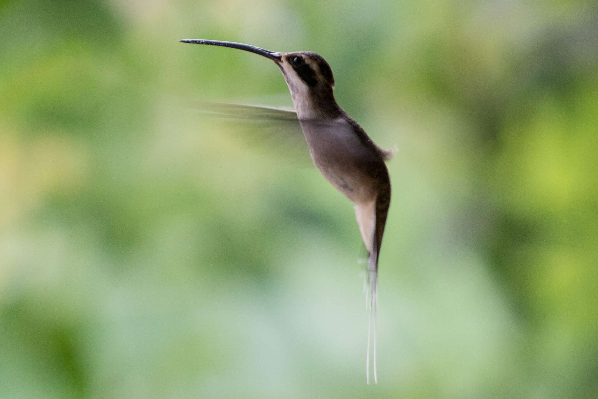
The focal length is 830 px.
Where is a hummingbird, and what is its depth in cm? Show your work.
Position in the image: (335, 151)
Edge pixels: (289, 53), (375, 381)
Apparent size = √((375 - 289)² + (381 - 53)²) = 339 px
Actual size ≈ 13.2 cm
Depth = focal length · actual size / apparent size = 830 · 13.2 / 339 = 32.3 cm
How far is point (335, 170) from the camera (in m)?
0.326
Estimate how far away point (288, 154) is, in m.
0.324
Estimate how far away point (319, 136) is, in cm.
31.0
